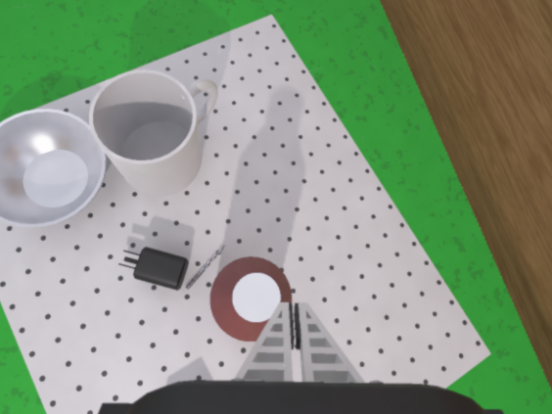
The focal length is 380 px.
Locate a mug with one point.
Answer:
(152, 128)

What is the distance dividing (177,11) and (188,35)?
0.04 metres

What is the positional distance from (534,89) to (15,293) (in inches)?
25.29

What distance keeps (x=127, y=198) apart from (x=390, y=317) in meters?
0.30

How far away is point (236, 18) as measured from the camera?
46.2 centimetres

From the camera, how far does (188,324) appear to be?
0.37 meters

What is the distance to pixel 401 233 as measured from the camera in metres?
0.42

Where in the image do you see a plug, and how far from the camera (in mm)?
[159, 267], 348 mm

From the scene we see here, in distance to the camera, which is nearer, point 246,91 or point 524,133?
point 246,91

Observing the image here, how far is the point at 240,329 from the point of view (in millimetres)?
266

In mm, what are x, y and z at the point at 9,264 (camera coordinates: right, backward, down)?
(-254, -361, 55)

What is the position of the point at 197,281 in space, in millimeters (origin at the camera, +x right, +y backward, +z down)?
(-79, -381, 74)

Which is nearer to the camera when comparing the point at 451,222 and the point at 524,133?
the point at 451,222

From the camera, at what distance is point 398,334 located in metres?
0.40

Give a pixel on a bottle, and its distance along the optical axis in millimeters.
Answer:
(248, 297), 241 millimeters

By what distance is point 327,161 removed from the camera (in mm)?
432

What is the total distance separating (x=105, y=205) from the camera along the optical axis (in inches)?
15.21

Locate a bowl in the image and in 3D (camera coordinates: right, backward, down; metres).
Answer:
(37, 168), at (-0.241, -0.382, -0.039)

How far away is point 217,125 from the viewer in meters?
0.42

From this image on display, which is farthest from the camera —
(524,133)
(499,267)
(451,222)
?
(499,267)

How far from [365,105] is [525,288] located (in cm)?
40.8
